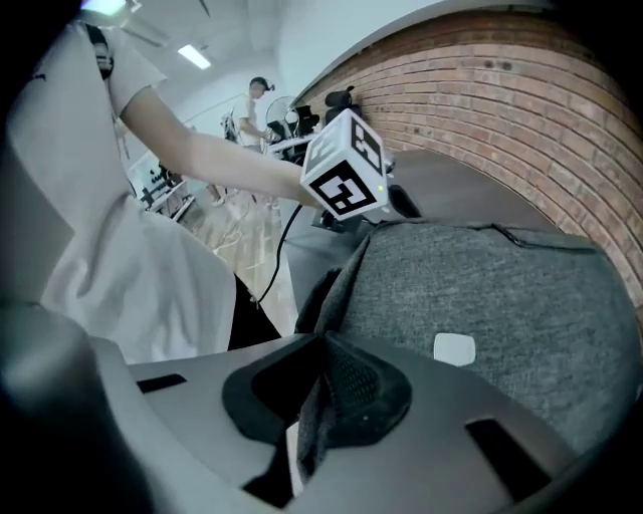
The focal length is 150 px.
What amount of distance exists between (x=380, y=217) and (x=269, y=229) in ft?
5.587

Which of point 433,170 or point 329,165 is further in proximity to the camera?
point 433,170

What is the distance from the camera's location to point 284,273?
1.224 meters

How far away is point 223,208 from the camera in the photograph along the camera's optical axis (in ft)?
8.117

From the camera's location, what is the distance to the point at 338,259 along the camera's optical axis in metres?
0.249

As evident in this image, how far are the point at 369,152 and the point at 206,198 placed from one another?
441.4cm

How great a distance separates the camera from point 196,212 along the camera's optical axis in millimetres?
2820

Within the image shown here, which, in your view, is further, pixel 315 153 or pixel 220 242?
pixel 220 242

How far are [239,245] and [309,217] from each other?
5.321ft

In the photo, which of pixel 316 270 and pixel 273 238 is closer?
pixel 316 270

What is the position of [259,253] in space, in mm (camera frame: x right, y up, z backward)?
(-641, 55, -1492)

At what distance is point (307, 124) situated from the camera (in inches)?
63.23

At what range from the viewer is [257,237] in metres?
1.662

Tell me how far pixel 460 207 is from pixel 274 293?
46.17 inches

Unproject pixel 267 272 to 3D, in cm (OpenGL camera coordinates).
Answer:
(-48.9, -12.4, -131.7)

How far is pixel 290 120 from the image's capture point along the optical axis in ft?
4.476

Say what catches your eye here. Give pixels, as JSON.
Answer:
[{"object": "white label", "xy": [454, 349]}]

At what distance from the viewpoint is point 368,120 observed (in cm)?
91.2
